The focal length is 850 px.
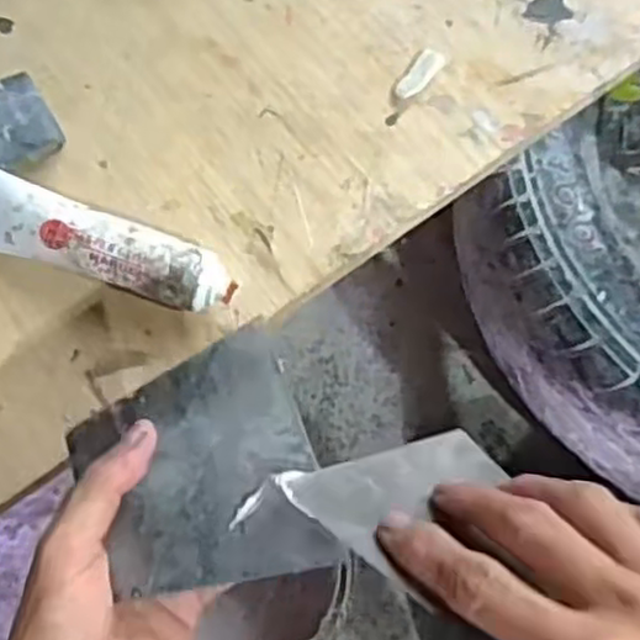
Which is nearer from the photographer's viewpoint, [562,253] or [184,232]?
[184,232]

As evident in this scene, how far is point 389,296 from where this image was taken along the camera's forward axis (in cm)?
89.0

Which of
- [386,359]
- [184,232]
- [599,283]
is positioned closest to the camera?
[184,232]

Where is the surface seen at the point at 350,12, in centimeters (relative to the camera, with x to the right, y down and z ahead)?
(2.1, -20.3, 54.9)

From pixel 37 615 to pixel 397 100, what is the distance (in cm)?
36.0

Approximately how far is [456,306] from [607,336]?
0.258 metres

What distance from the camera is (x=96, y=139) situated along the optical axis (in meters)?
0.517

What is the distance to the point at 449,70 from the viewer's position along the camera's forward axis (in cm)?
53.7

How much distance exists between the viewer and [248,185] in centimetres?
50.9

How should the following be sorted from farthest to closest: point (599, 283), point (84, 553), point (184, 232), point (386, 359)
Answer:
1. point (386, 359)
2. point (599, 283)
3. point (184, 232)
4. point (84, 553)

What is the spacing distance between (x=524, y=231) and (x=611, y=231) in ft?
0.226

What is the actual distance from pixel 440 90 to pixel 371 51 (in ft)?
0.172

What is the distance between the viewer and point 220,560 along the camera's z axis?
1.122ft

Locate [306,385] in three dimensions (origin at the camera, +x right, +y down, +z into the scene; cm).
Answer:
(-1.4, 6.4, 85.7)

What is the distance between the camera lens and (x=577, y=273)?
657 millimetres

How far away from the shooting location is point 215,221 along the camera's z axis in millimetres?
500

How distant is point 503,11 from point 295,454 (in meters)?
0.352

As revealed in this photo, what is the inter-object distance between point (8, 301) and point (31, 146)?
3.82 inches

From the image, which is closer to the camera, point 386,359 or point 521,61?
point 521,61

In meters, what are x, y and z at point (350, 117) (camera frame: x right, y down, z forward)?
(0.019, -0.127, 0.526)

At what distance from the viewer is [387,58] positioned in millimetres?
539

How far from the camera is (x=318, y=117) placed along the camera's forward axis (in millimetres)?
525

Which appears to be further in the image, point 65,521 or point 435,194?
point 435,194
